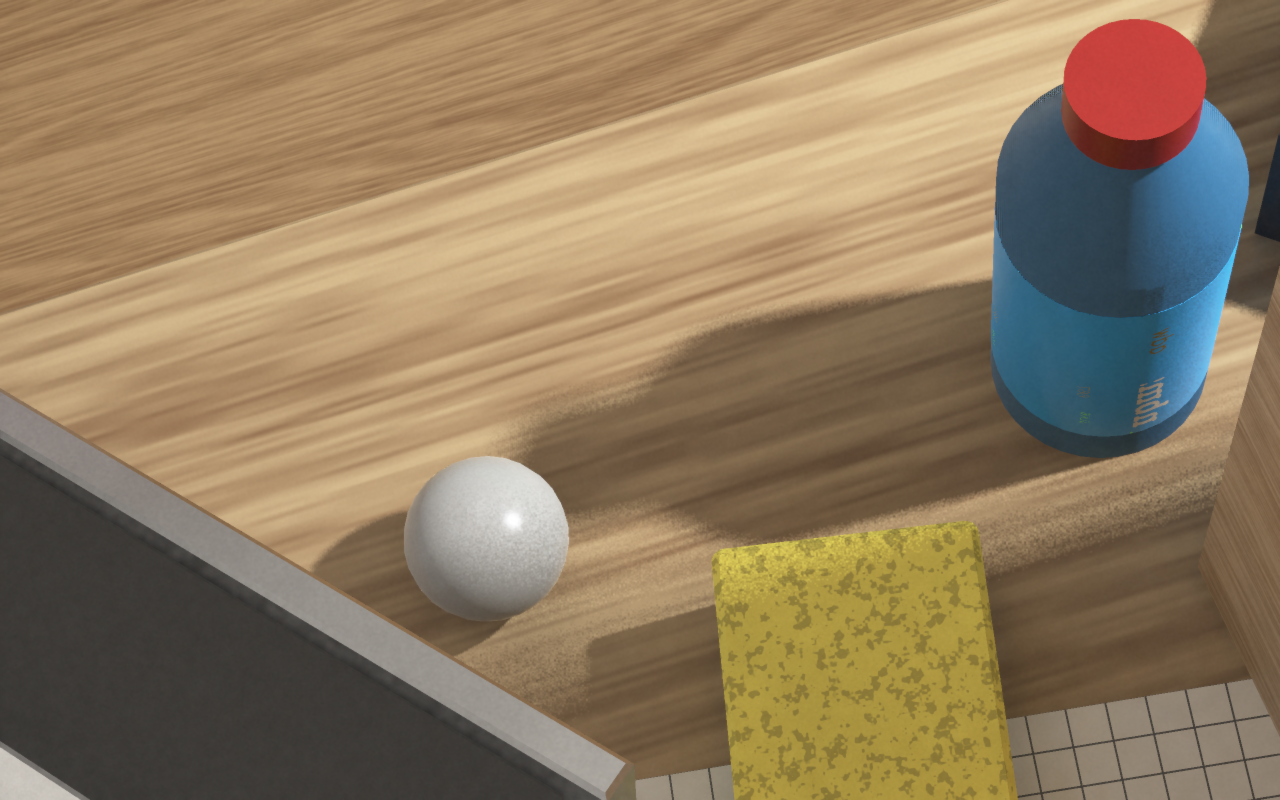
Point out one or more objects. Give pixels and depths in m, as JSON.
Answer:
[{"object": "bottle", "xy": [1114, 244], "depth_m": 0.535}]

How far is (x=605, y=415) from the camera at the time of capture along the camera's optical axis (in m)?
0.66

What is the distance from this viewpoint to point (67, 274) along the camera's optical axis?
1.57m

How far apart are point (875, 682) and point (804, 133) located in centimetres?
18.0

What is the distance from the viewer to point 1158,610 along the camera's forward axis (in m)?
0.62

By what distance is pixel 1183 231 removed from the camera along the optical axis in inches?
21.06

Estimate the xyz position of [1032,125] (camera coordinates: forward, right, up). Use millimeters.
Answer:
(548, 90, 63)

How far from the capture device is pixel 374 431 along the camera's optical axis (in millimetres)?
663

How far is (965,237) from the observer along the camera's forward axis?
665 millimetres

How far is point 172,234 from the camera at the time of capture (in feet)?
5.15

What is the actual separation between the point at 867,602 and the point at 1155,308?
0.327ft

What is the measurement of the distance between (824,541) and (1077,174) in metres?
0.12

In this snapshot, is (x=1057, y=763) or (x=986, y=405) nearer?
(x=1057, y=763)

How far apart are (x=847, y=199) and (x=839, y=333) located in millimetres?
41

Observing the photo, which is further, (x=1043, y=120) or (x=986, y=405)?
(x=986, y=405)

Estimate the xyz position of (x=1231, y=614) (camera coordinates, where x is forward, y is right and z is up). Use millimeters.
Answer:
(601, 148, -54)

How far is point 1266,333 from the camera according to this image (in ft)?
1.59

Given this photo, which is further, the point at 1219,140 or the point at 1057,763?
the point at 1057,763
